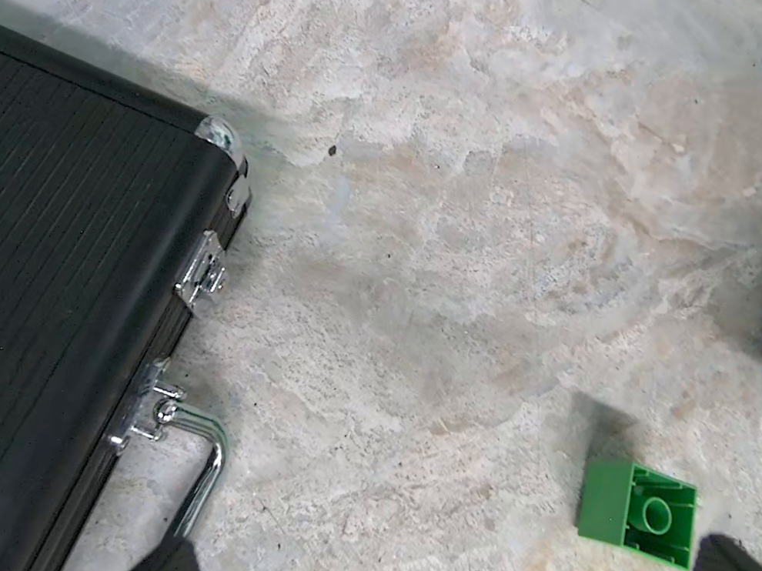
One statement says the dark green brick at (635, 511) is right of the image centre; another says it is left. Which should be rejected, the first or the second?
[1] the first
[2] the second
[2]

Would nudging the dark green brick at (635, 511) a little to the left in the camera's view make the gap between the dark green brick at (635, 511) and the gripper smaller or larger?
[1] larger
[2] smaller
[2]

